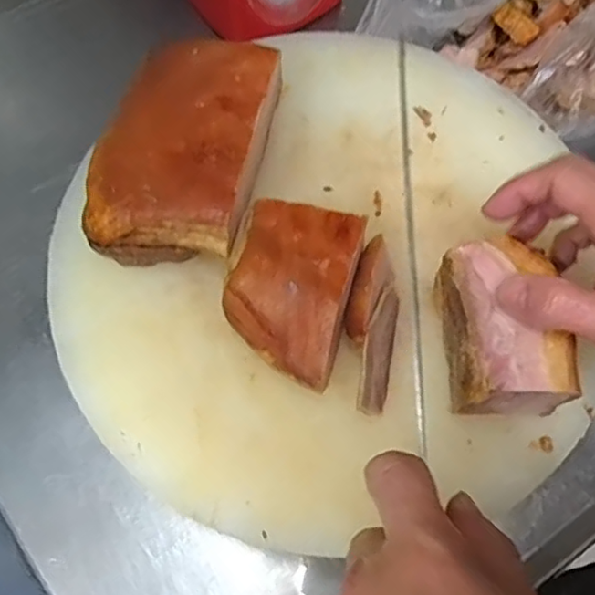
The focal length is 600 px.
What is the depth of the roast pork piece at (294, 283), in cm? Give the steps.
Opposite edges: (310, 204), (271, 365)
True size: about 9.8 cm
Size in the image = sqrt((310 - 271)^2 + (365 - 204)^2) = 166 px
Depth = focal length * true size / size in the image = 600 * 9.8 / 166 = 35.4 cm
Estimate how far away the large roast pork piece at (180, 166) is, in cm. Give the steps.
Opposite edges: (211, 39), (143, 266)
True size: about 15.3 cm
Size in the image = sqrt((211 - 143)^2 + (266 - 39)^2) = 237 px
Depth = focal length * true size / size in the image = 600 * 15.3 / 237 = 38.7 cm
